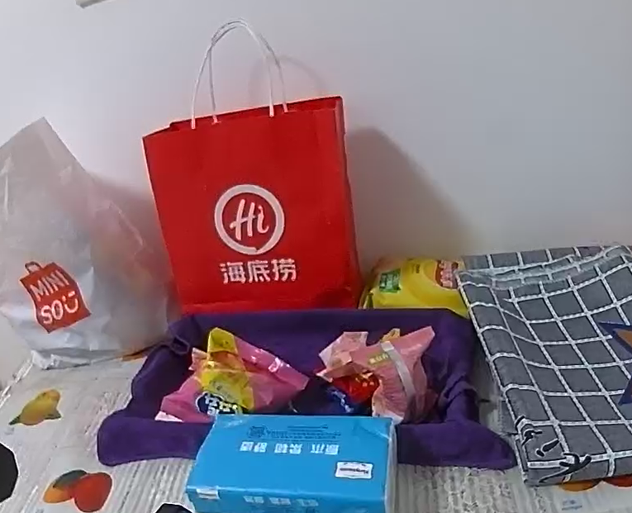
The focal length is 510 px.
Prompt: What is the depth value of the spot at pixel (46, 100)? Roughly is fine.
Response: I'd estimate 67 centimeters.

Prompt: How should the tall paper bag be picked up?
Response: Lift it gently by its handles.

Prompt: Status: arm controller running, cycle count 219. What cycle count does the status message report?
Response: The reported cycle count is 219.

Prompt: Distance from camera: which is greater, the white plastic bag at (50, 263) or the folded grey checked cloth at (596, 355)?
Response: The white plastic bag is further.

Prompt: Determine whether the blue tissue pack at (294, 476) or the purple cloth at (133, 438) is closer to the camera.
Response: Should be the blue tissue pack.

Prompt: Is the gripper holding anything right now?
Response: No, the gripper does not appear to be holding anything.

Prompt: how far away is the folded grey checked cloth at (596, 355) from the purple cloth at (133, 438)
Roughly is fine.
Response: About 48 centimeters.

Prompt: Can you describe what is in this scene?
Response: Several bags and packages are set out on a surface with a fruit-patterned cover, against a pale wall. A purple cloth in the middle holds colourful wrapped packets, with a blue pack in front of it. Shopping bags stand at the back and left, and a checked cloth lies on the right.

